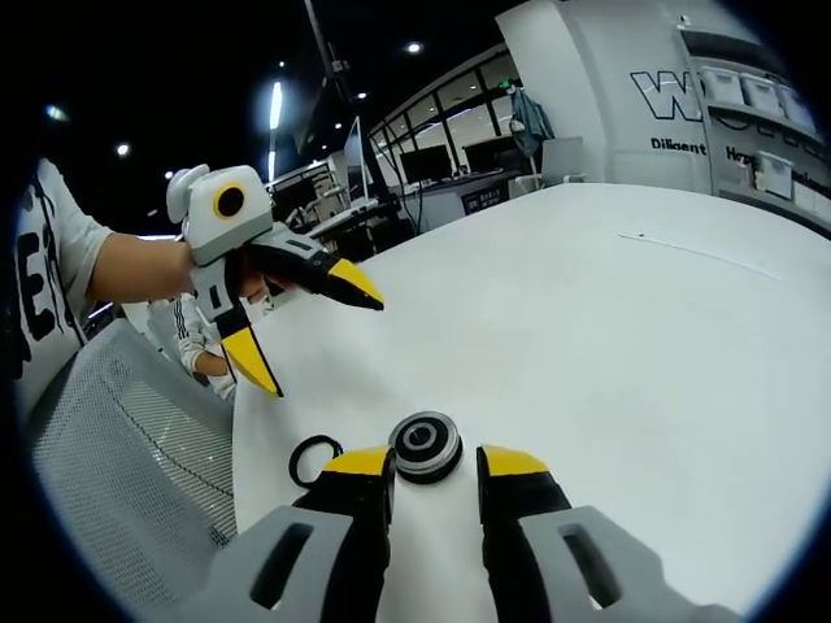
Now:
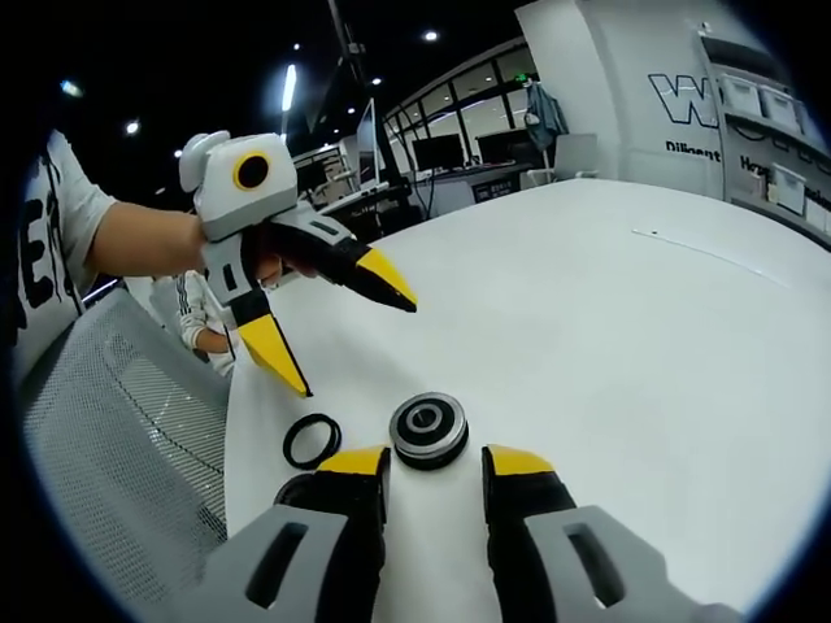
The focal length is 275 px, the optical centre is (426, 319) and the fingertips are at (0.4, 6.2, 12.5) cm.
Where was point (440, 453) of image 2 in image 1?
[436, 468]
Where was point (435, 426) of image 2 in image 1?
[430, 443]
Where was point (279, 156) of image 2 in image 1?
[253, 187]
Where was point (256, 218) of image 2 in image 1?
[237, 242]
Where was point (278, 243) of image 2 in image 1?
[259, 262]
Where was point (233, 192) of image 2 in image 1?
[214, 221]
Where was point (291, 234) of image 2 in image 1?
[270, 253]
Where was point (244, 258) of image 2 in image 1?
[228, 279]
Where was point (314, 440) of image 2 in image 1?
[319, 460]
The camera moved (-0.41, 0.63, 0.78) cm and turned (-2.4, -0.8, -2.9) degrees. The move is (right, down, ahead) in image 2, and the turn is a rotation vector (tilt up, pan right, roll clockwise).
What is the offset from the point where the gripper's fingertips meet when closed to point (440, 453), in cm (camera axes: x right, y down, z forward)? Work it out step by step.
In image 1: (436, 468)
Lens distortion: too large to triangulate
Depth by eye ≈ 12.4 cm
Right of the camera ≈ 0.7 cm
Down from the camera ≈ 6.6 cm
Offset = (right, down, depth) - fingertips = (0.7, 6.6, 12.4) - (0.4, 6.2, 12.5) = (0.3, 0.4, -0.1) cm
Between the fingers? yes
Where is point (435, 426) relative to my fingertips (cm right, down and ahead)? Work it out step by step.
In image 1: (430, 443)
Lens distortion: small
Corrected for the turn = (430, 443) rotated by (2.4, 0.8, 2.9) degrees = (428, 430)
Disparity in x = 428 - 435 = -7 px, too small to triangulate
Depth by eye ≈ 13.2 cm
Right of the camera ≈ 0.4 cm
Down from the camera ≈ 5.4 cm
Offset = (right, down, depth) - fingertips = (0.4, 5.4, 13.2) - (0.4, 6.2, 12.5) = (0.0, -0.8, 0.7) cm
Between the fingers? maybe
